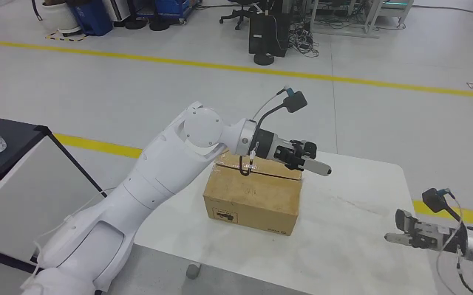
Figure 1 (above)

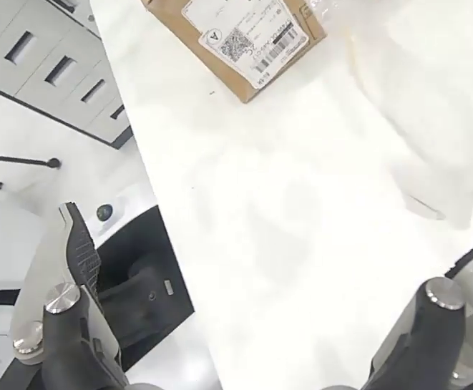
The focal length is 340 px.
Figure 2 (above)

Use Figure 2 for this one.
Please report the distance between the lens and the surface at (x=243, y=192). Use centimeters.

approx. 37.3 cm

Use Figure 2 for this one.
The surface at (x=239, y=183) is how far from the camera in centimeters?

approx. 38.0 cm

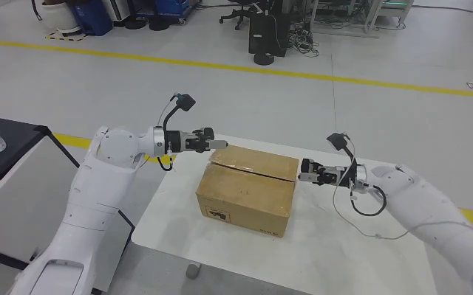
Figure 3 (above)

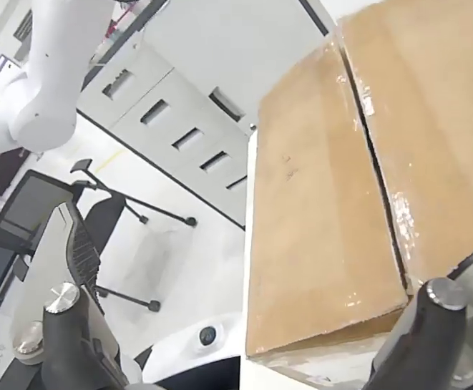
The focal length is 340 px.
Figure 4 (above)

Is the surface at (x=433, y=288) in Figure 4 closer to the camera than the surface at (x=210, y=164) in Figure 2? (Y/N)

Y

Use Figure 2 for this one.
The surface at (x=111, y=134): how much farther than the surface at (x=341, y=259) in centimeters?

approx. 107.2 cm

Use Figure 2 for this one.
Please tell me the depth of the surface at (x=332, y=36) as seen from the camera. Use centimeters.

approx. 36.2 cm

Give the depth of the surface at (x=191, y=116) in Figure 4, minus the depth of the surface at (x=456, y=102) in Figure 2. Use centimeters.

70.6 cm

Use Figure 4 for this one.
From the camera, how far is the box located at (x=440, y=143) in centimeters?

approx. 20.7 cm

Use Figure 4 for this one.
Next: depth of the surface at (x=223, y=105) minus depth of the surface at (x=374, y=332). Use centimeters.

approx. 78.7 cm

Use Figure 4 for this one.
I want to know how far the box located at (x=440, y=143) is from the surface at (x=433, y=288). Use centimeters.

approx. 16.3 cm

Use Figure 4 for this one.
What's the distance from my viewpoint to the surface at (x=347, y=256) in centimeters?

approx. 21.4 cm

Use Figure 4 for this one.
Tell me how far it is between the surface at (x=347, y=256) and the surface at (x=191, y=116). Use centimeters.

approx. 83.8 cm

